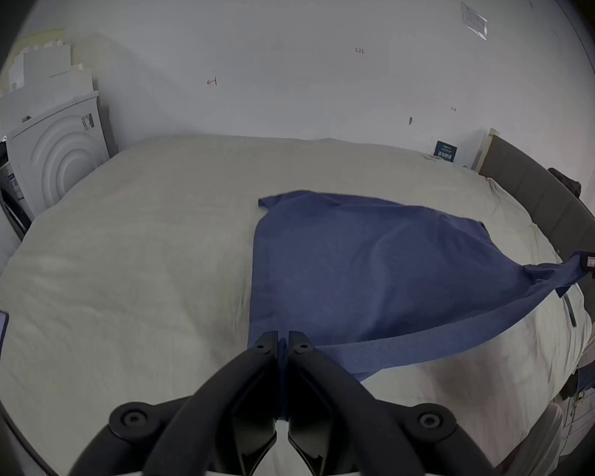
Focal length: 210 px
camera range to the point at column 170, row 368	0.184 metres.
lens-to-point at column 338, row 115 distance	0.877 metres.
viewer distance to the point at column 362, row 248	0.349 metres.
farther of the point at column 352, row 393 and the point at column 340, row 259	The point at column 340, row 259.
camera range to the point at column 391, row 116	0.874 metres.
